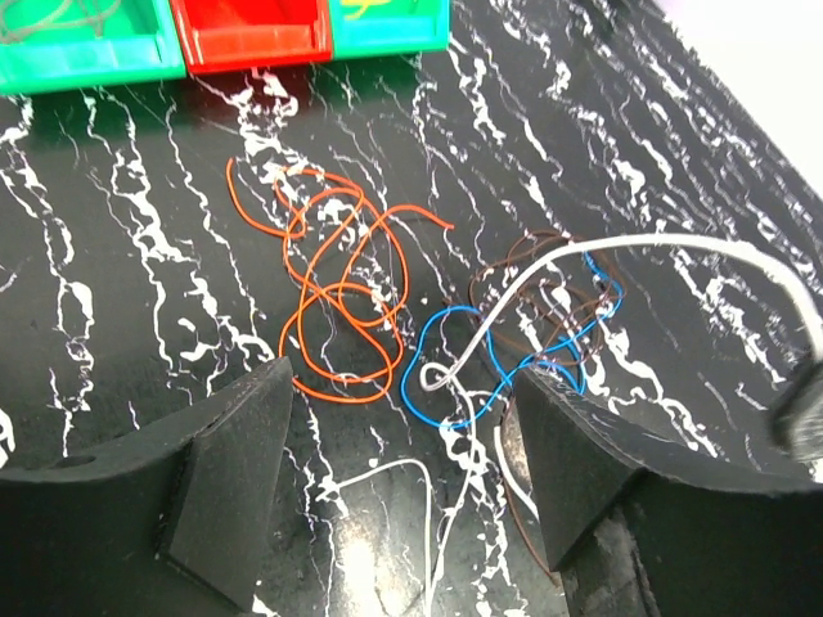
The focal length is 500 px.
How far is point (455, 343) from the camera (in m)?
0.37
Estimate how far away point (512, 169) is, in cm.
46.9
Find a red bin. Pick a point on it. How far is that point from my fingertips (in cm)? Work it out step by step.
Where the fingertips would meet: at (406, 378), depth ≈ 14.9 cm
Red bin: at (226, 35), depth ≈ 38.0 cm
Forward = object depth - fingertip depth = 38.0 - 14.9 = 23.1 cm
Right of the fingertips ≈ -14.1 cm
Down from the fingertips ≈ -23.2 cm
Straight-line distance = √(forward² + right² + down²) = √(23.1² + (-14.1)² + (-23.2)²) = 35.6 cm
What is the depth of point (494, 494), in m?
0.33
